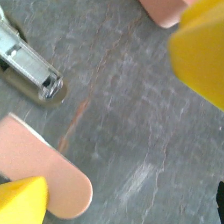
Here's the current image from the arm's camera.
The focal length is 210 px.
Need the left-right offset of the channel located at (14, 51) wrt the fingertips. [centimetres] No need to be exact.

7 centimetres to the left

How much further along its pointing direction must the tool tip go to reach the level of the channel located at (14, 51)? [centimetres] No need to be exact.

6 centimetres

